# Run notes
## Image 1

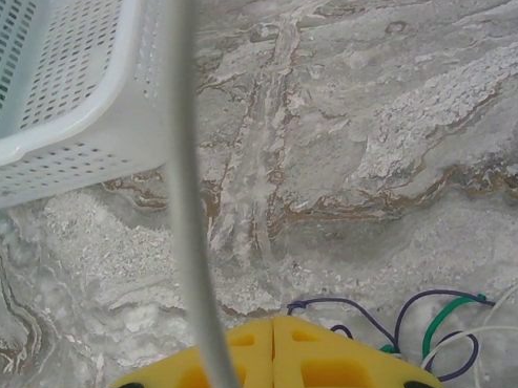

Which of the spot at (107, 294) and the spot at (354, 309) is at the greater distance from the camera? The spot at (107, 294).
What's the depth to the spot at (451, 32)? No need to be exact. Around 262 mm.
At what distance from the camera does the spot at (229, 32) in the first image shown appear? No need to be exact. Around 347 mm.
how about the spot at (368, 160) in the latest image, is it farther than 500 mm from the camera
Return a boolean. False
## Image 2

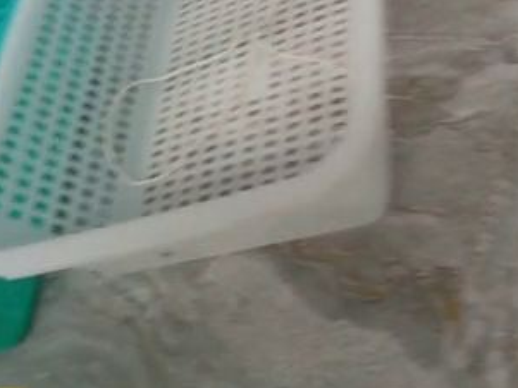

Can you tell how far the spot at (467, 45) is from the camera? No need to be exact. Around 387 mm.
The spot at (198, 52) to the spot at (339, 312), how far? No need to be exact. Around 248 mm.
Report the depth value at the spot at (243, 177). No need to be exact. Around 430 mm.
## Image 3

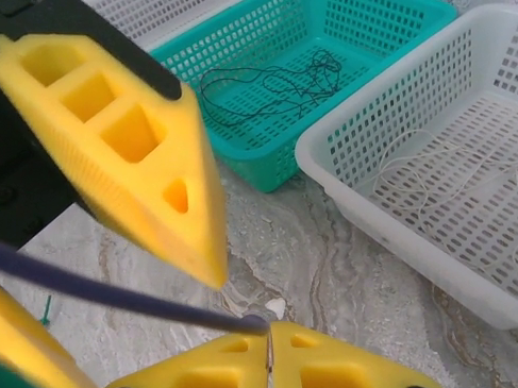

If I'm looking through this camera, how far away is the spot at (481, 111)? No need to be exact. Around 513 mm.
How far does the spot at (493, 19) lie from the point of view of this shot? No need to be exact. Around 482 mm.
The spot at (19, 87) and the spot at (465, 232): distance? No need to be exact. Around 420 mm.
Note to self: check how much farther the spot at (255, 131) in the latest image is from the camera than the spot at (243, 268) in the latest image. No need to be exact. Around 123 mm.
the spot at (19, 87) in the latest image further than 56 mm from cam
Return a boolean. True
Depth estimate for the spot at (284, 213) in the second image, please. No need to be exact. Around 274 mm.
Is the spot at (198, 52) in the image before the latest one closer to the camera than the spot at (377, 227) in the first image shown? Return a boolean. False
